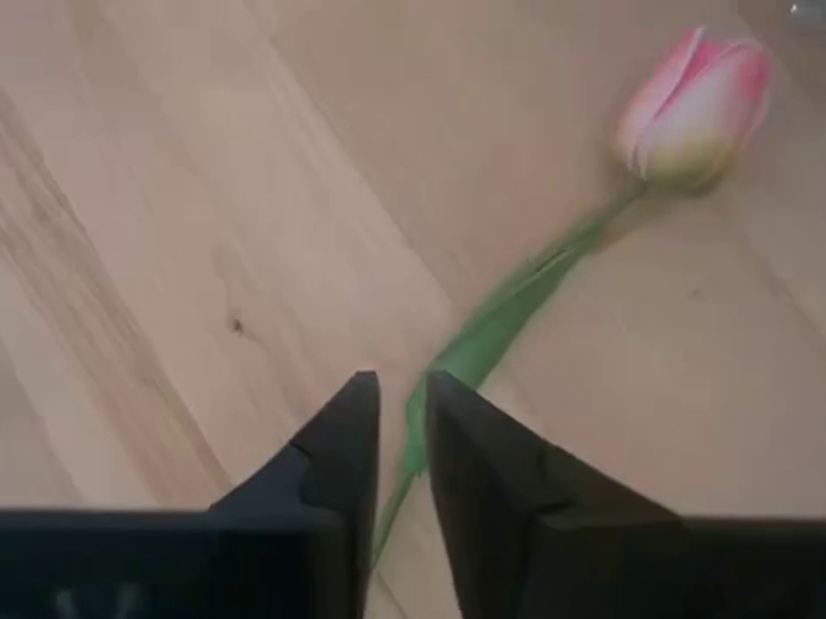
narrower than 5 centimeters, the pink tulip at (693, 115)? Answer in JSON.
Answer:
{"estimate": true}
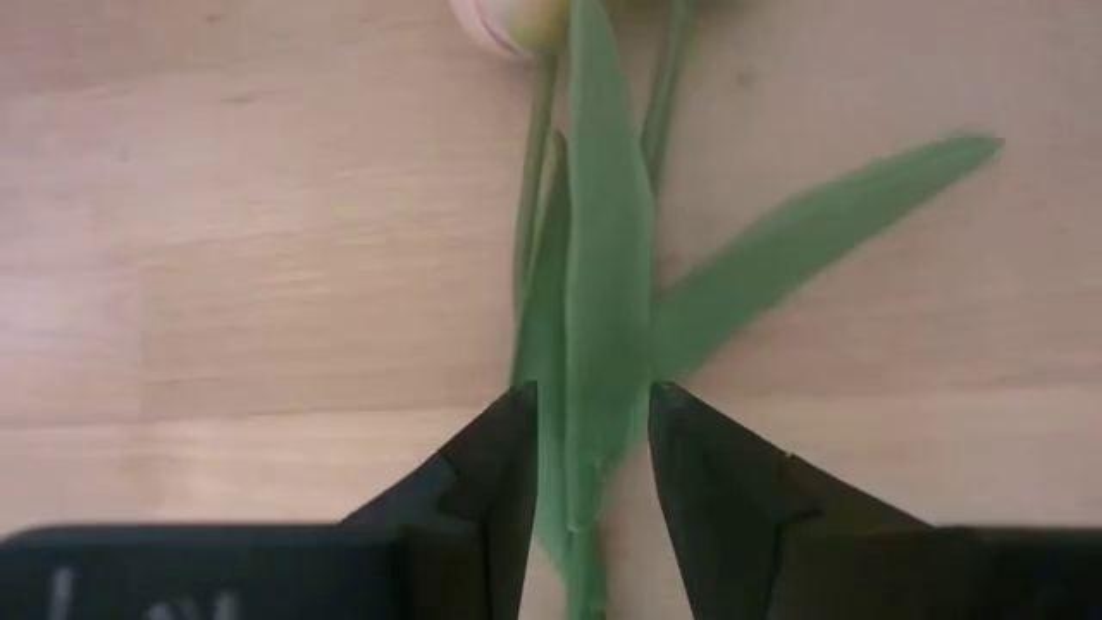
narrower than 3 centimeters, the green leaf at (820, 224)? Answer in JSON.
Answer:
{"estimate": true}
